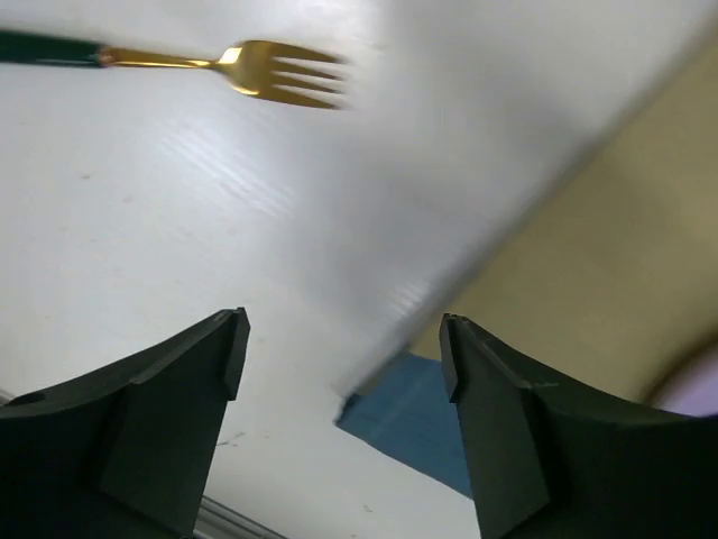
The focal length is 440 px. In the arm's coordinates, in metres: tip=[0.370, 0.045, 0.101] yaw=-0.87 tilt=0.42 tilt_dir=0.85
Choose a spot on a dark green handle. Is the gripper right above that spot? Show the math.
Dark green handle: at (20, 47)
Going straight down, the gripper lands at: (359, 229)
Offset right in the image ≈ -0.155 m
Offset up in the image ≈ 0.085 m
Image right, in the arm's axes = (cos(yaw), sin(yaw)) = (cos(-0.87), sin(-0.87)) = (0.645, -0.764)
Image up, in the arm's axes = (-sin(yaw), cos(yaw)) = (0.764, 0.645)
Move = offset right * image right + offset up * image up = -0.155 * (0.645, -0.764) + 0.085 * (0.764, 0.645) = (-0.035, 0.173) m
Goal = tip + move = (0.370, 0.045) + (-0.035, 0.173) = (0.335, 0.218) m
Distance to move = sqrt((-0.035)^2 + 0.173^2) = 0.177 m
Lined up (within 0.02 m)? 0.177 >= 0.02, so no
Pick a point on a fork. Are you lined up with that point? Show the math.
Fork: at (258, 70)
Going straight down, the gripper lands at: (359, 229)
Offset right in the image ≈ -0.045 m
Offset up in the image ≈ 0.075 m
Image right, in the arm's axes = (cos(yaw), sin(yaw)) = (cos(-0.87), sin(-0.87)) = (0.645, -0.764)
Image up, in the arm's axes = (-sin(yaw), cos(yaw)) = (0.764, 0.645)
Move = offset right * image right + offset up * image up = -0.045 * (0.645, -0.764) + 0.075 * (0.764, 0.645) = (0.028, 0.083) m
Goal = tip + move = (0.370, 0.045) + (0.028, 0.083) = (0.398, 0.128) m
Distance to move = sqrt(0.028^2 + 0.083^2) = 0.088 m
Lined up (within 0.02 m)? 0.088 >= 0.02, so no
